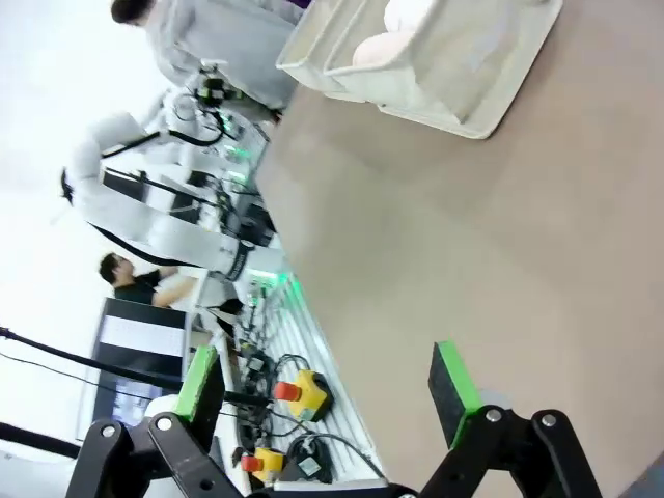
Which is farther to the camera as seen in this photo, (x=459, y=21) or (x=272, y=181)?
(x=272, y=181)

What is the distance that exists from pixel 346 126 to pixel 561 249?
51.6cm

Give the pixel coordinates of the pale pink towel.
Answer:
(379,53)

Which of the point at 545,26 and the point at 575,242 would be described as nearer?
the point at 575,242

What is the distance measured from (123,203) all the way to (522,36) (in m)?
0.97

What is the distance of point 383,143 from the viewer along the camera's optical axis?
0.54m

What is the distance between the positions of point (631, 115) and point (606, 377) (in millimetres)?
199

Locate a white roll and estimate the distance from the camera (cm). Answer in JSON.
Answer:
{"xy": [410, 14], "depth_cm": 41.7}

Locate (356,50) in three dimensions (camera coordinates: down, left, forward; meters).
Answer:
(-0.315, -0.036, 0.514)

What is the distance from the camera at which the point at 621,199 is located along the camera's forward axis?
0.21 meters

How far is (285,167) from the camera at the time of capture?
0.93m

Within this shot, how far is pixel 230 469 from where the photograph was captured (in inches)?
36.96

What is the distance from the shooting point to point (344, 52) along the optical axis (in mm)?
519

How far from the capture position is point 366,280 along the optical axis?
18.42 inches

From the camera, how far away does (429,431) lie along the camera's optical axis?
306mm

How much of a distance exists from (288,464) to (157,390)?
67.0 cm

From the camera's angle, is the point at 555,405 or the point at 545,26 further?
the point at 545,26

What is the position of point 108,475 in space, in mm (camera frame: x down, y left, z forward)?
(55, 56, 71)

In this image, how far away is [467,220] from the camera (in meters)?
0.35
